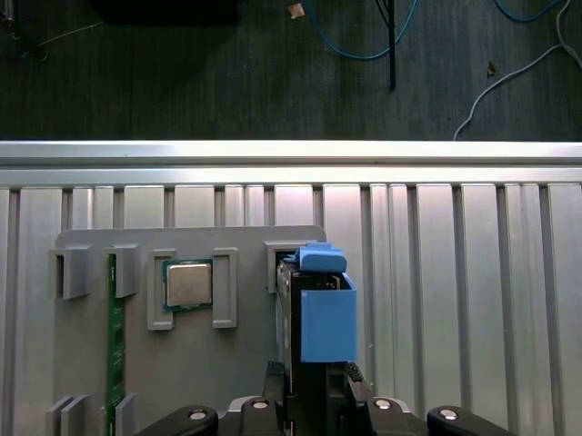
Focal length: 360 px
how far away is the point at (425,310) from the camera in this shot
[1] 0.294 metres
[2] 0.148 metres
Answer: 1
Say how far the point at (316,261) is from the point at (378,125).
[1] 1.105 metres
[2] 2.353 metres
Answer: 1
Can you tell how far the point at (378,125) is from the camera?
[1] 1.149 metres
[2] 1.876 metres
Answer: 1
